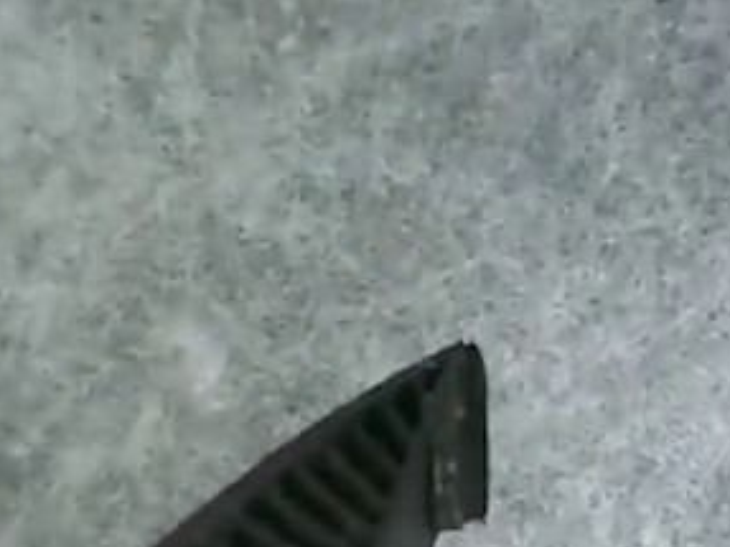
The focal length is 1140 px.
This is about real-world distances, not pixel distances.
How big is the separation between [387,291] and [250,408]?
0.077 ft

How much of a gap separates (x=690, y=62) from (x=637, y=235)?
0.02 m

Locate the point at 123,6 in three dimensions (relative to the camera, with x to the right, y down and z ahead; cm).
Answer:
(-2.9, -3.3, 14.8)

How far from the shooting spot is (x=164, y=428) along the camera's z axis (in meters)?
0.16

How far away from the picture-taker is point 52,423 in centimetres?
15.8

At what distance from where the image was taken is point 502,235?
148mm

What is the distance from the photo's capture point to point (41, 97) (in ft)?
0.49

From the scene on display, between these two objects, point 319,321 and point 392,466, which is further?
point 319,321

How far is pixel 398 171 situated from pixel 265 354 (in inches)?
1.15

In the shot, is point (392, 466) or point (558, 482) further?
point (558, 482)

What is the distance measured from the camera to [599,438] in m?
0.15

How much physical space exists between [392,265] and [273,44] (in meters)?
0.03

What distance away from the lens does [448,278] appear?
15.0cm

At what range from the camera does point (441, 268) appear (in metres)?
0.15

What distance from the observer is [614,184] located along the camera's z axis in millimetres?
146

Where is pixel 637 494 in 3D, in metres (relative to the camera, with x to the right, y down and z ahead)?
(0.036, 0.030, 0.153)

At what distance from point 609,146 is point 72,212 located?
0.224 feet

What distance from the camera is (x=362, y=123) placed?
147 mm

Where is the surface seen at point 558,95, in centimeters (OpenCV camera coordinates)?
(2.4, -2.3, 14.4)

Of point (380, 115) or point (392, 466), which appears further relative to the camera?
point (380, 115)

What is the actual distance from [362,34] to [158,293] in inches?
1.65
